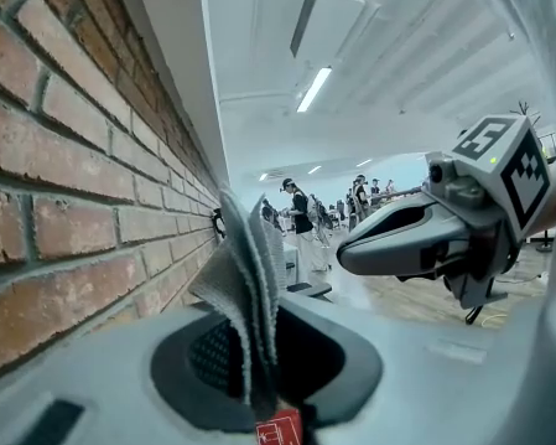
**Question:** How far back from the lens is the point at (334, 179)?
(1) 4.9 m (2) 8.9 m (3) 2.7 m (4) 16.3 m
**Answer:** 1

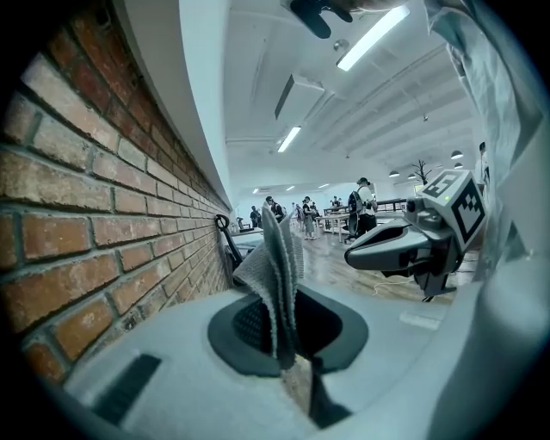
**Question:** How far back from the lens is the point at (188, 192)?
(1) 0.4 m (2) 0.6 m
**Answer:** 2

